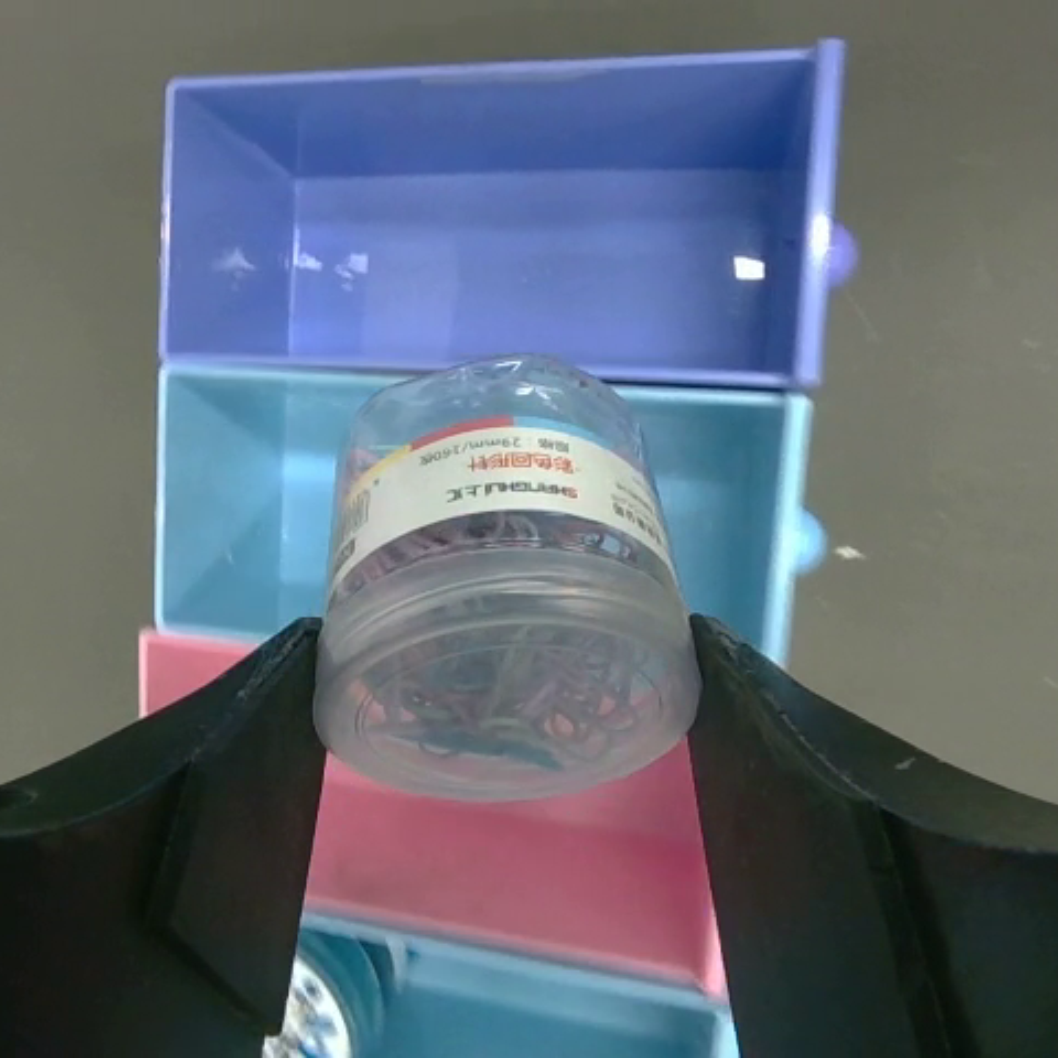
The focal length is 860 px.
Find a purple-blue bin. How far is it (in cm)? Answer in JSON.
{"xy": [620, 219], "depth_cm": 26.6}
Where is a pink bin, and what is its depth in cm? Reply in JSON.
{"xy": [591, 876], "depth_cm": 25.9}
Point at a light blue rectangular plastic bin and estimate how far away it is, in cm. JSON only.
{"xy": [250, 439], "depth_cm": 27.3}
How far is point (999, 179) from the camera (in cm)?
24.4
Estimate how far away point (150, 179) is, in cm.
30.3
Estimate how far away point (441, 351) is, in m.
0.283
